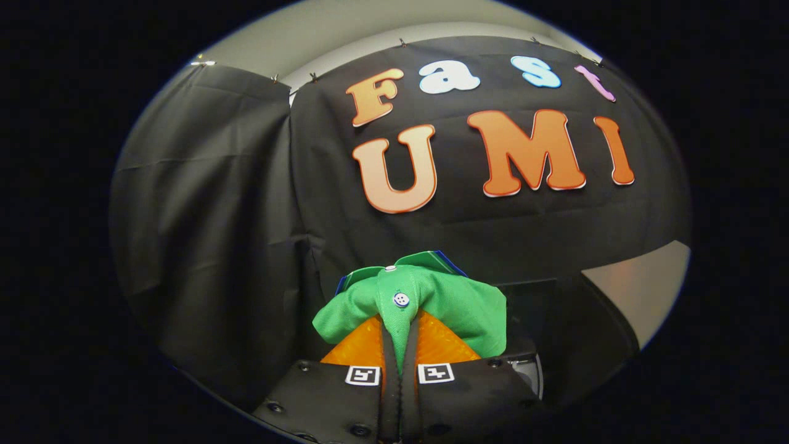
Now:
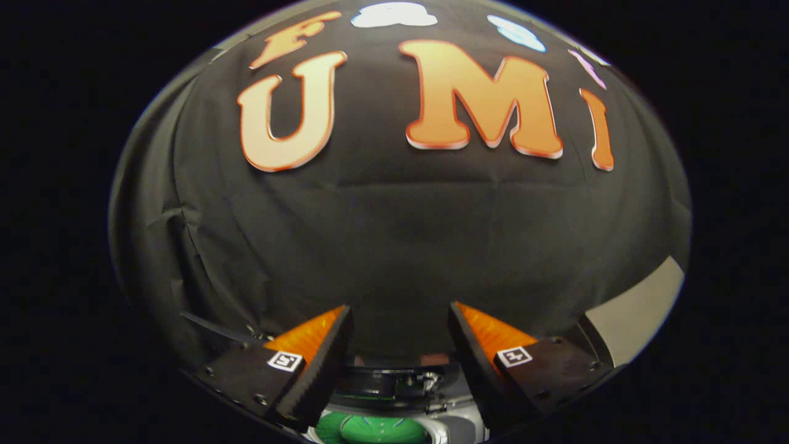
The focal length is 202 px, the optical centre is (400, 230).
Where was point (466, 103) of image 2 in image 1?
[515, 162]
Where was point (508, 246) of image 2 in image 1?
[555, 258]
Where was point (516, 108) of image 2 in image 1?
[547, 157]
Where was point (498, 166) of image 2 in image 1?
[542, 201]
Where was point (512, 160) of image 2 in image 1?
[550, 196]
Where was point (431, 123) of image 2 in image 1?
[497, 179]
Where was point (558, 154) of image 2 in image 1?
[583, 184]
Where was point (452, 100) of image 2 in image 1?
[507, 161]
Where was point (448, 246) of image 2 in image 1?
[515, 260]
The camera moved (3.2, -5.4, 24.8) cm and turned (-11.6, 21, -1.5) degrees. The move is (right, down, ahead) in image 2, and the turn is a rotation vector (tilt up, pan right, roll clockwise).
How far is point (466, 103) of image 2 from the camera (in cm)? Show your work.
In image 1: (515, 162)
Lens distortion: too large to triangulate
Estimated depth ≈ 32.3 cm
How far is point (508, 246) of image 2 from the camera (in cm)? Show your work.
In image 1: (555, 258)
Lens distortion: too large to triangulate
Estimated depth ≈ 44.7 cm
